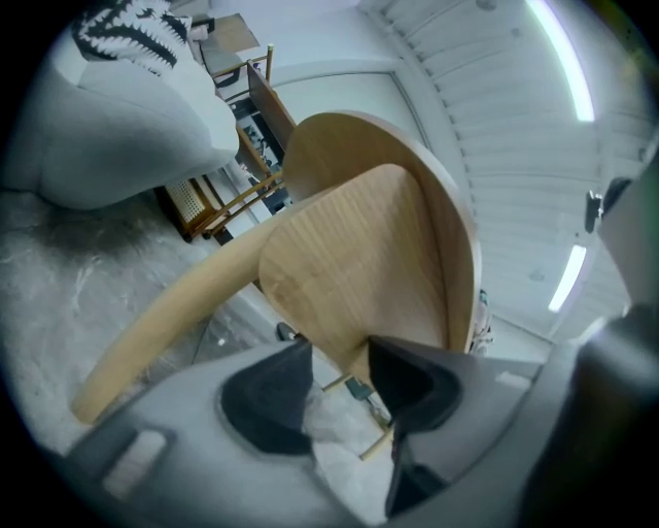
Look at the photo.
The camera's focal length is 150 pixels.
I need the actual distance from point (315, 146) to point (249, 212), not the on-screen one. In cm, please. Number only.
89.4
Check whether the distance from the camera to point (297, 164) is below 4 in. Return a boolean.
false
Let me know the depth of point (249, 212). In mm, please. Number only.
867
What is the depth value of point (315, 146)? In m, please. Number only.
0.151
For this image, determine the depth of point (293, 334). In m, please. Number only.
0.884
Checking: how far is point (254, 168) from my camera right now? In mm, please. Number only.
611
